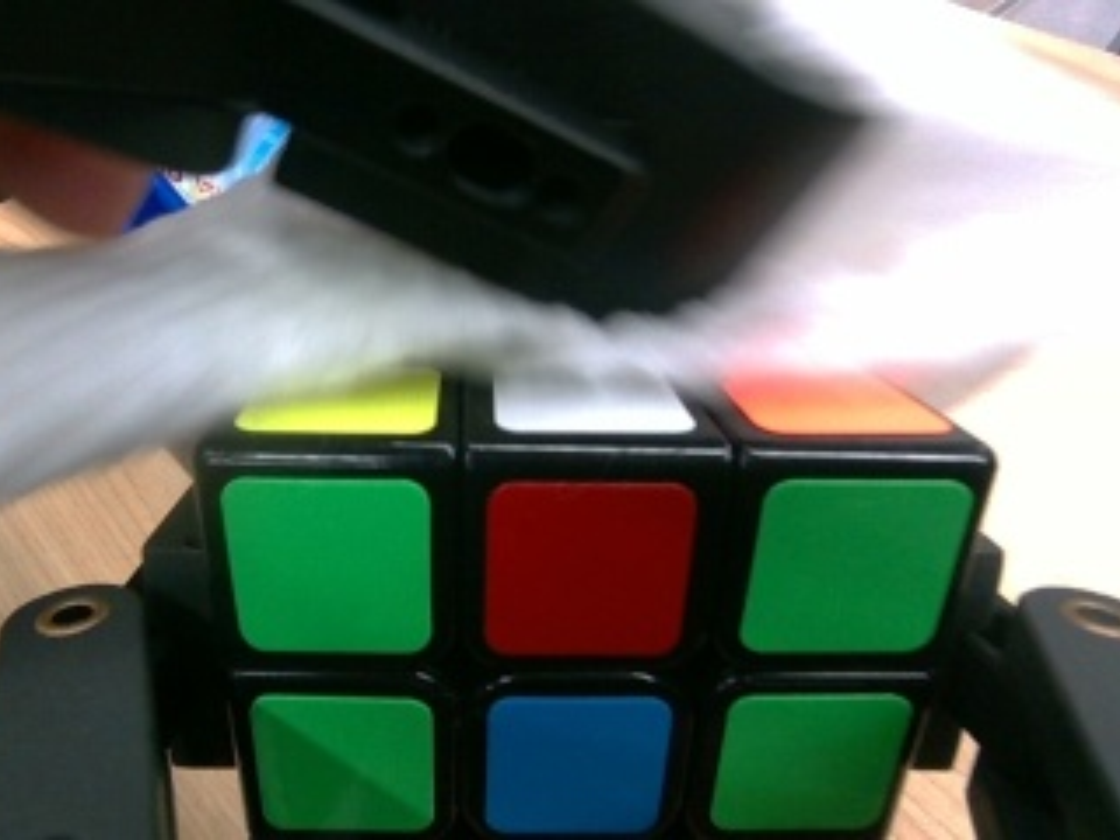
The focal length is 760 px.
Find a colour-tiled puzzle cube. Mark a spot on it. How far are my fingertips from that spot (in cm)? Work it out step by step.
Where the fingertips would meet: pixel (530, 464), depth ≈ 11.2 cm
Colour-tiled puzzle cube: pixel (589, 568), depth ≈ 5.4 cm
Ahead = object depth - fingertip depth = 5.4 - 11.2 = -5.8 cm
Right of the fingertips ≈ 0.0 cm
Down from the fingertips ≈ 0.4 cm
Straight-line distance = √(ahead² + right² + down²) = √((-5.8)² + 0.0² + 0.4²) = 5.8 cm
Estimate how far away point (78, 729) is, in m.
0.050
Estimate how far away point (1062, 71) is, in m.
0.353
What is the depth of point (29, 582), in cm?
16.7
